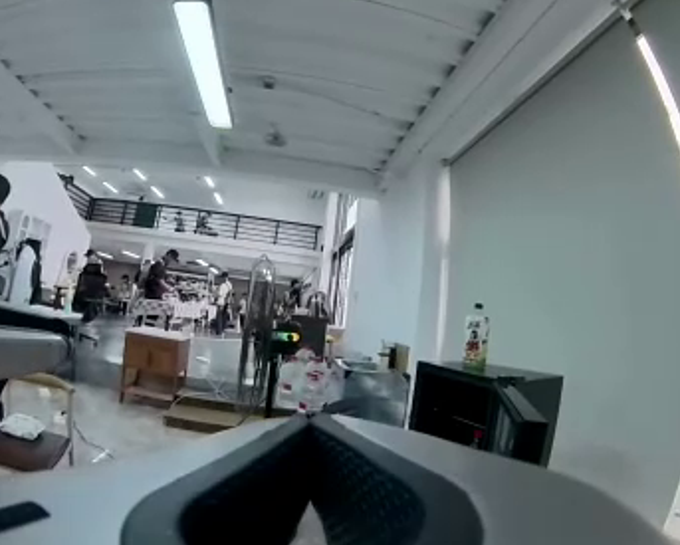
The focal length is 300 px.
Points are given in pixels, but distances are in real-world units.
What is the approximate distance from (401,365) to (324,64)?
2559 millimetres

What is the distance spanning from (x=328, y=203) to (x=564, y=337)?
3.997 metres

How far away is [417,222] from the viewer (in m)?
2.764

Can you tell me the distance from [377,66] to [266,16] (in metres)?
0.901

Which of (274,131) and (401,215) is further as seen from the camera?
(401,215)

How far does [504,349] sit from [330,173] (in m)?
2.937

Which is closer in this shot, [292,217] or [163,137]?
[163,137]

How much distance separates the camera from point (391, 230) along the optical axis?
11.164ft

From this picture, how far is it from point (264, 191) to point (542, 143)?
394.3 cm

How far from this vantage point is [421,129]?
2634mm

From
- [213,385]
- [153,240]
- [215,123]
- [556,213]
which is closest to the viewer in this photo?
[556,213]

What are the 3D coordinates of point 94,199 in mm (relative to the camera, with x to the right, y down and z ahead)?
(-4278, -1307, 4171)

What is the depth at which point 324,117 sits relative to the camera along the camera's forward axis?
9.133ft

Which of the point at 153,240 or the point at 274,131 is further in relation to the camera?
the point at 153,240

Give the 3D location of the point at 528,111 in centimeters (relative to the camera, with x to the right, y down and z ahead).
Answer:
(123.3, -103.0, 165.0)

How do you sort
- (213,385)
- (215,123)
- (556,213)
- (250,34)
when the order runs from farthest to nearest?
(213,385) > (215,123) > (250,34) > (556,213)

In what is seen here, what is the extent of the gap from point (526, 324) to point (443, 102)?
179.7 cm

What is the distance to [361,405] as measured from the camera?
2.193m

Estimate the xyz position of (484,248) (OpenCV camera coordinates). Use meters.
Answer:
(1.053, -0.172, 2.079)

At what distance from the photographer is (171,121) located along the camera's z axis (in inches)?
112.55

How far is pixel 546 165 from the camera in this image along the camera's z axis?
151.8cm

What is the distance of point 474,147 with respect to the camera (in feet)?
7.506

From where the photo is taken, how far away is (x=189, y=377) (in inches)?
123.62
